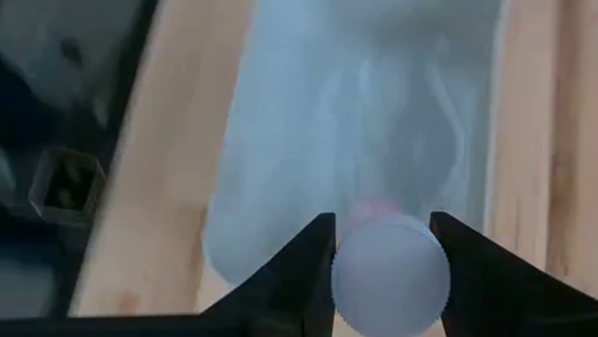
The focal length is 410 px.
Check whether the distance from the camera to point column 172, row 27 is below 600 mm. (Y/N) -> Y
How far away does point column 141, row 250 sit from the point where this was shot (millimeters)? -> 314 mm
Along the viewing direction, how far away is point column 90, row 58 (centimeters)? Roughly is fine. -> 37 cm
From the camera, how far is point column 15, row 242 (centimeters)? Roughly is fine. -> 34 cm
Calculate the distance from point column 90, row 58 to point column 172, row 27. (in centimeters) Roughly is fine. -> 8 cm
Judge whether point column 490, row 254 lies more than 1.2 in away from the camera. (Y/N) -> Y
